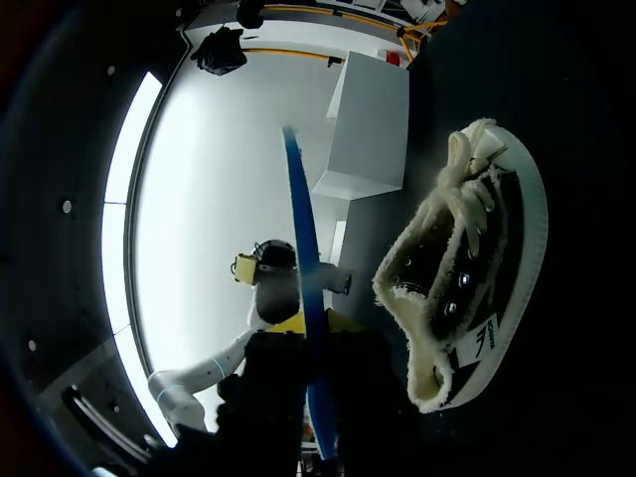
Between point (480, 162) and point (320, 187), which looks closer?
point (480, 162)

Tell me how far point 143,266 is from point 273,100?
1.956 m

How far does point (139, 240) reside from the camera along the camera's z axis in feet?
4.820

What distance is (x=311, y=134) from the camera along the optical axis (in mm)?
1506

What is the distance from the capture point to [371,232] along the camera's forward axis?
1.575ft

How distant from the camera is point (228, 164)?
4.843ft

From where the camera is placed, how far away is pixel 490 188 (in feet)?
0.331

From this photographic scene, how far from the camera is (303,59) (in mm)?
1374

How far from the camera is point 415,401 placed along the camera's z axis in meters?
0.133

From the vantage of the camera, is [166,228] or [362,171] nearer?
[362,171]

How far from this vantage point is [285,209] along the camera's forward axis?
155.9 cm

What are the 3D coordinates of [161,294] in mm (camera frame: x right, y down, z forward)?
(-1531, 560, 1542)

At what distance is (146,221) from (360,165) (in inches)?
79.68

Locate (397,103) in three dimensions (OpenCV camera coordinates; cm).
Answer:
(15.4, -26.1, 33.1)

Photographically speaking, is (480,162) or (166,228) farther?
(166,228)

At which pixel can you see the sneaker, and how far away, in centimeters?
(467, 278), 9.6 centimeters

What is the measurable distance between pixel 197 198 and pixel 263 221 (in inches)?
24.07

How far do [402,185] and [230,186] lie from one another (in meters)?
1.462

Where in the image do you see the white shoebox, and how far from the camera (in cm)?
(373,129), 33.0 cm
